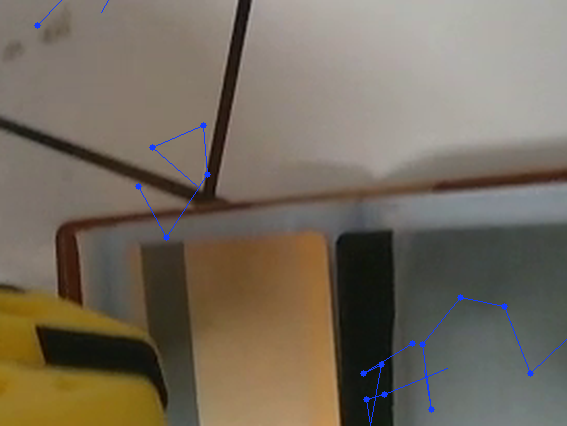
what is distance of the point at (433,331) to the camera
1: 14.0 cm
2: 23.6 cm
1
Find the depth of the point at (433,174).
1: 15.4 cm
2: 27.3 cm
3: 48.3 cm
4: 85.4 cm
1
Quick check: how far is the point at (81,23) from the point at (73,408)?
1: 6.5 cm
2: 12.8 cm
2
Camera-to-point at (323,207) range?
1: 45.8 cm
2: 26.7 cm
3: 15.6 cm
3
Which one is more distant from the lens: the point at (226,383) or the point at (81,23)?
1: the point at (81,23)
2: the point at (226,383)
1
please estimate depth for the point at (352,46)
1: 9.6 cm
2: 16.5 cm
2
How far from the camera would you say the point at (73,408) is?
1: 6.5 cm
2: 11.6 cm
2
